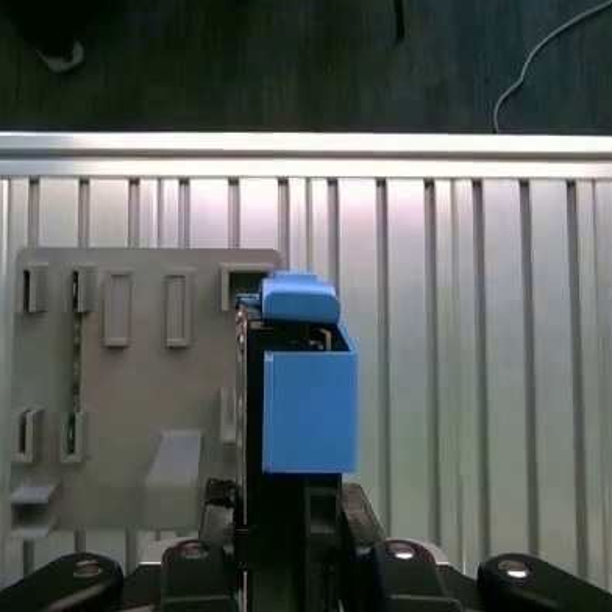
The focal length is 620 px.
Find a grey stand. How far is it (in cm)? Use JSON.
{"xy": [138, 378], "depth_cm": 47.4}
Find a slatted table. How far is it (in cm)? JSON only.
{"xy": [530, 378], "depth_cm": 49.4}
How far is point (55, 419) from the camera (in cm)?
46.9
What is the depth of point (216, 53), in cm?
132.7
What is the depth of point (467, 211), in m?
0.50
